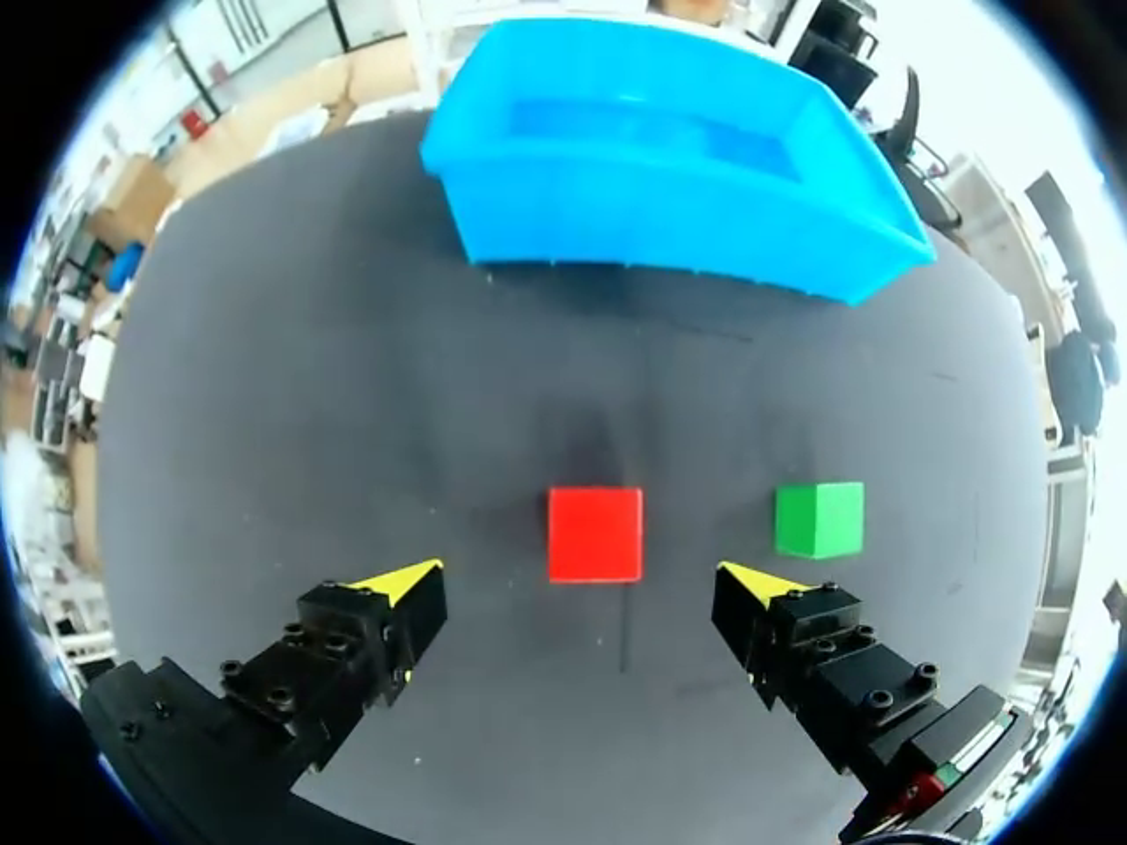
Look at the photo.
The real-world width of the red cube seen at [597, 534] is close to 3.0 cm.
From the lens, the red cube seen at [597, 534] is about 11.2 cm away.
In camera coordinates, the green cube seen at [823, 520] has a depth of 11.9 cm.
